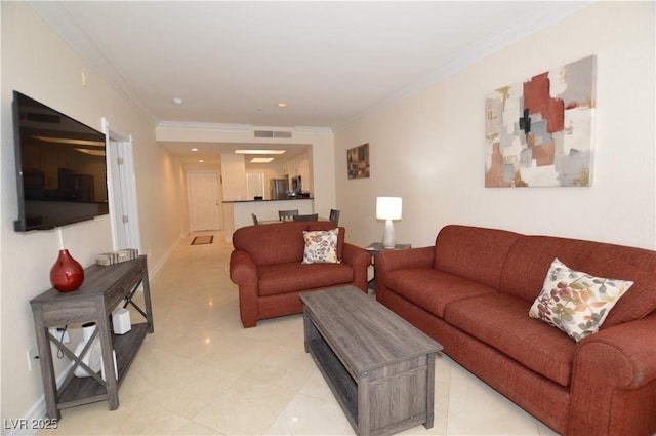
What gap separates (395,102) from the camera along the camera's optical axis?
4.16 meters

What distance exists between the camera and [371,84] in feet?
12.2

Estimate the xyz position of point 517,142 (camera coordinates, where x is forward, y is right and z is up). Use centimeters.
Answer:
(253, 154, 62)

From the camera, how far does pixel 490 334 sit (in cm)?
181

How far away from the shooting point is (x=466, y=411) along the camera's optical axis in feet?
5.78

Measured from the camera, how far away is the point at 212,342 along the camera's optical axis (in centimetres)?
263

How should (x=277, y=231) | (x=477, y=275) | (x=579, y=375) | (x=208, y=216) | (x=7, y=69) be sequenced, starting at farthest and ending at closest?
(x=208, y=216), (x=277, y=231), (x=477, y=275), (x=7, y=69), (x=579, y=375)

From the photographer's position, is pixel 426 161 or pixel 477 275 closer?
pixel 477 275

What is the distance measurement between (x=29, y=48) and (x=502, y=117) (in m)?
3.35

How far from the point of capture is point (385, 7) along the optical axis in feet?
7.03

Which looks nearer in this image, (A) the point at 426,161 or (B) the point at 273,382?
(B) the point at 273,382

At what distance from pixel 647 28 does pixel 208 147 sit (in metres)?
6.22

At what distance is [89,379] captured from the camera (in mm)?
1998

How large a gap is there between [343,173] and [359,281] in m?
3.14

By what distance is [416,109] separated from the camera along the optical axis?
3.75 metres

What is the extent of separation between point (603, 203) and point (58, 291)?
341 centimetres

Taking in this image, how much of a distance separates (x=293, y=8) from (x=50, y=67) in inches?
65.7

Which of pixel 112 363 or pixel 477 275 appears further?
pixel 477 275

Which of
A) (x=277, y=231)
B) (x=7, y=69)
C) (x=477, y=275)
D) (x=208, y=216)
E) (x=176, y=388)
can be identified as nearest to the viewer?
(x=7, y=69)

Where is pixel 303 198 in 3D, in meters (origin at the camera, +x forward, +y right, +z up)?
(6.86, -0.53, 0.43)

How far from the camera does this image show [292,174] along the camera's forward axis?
29.1 feet

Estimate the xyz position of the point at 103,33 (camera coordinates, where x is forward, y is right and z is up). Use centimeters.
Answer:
(236, -171, 140)

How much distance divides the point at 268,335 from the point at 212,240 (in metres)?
6.01
